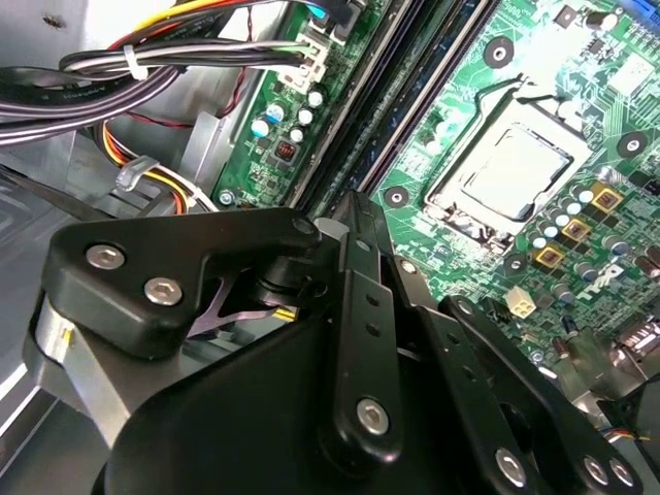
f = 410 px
the processor socket physical width - 52 mm
camera range to the processor socket - 181 mm
